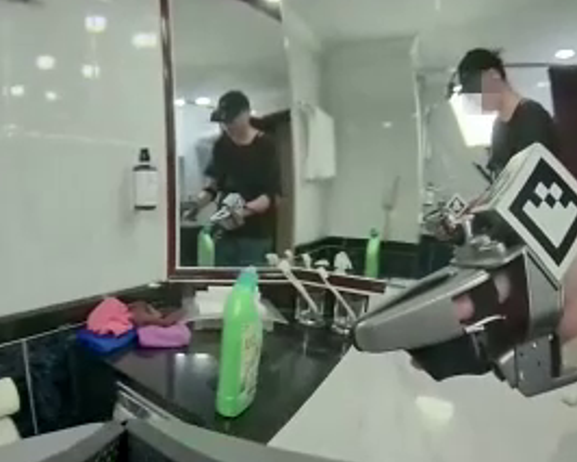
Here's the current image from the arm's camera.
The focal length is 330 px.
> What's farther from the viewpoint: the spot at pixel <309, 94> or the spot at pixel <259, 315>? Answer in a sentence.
That would be the spot at pixel <309, 94>.
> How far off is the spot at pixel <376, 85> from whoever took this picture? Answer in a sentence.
The camera is 2403 millimeters from the spot at pixel <376, 85>.
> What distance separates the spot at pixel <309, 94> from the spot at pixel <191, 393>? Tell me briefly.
Straight line: 2048 millimeters.
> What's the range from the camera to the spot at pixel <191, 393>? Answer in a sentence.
The depth is 535 millimeters.
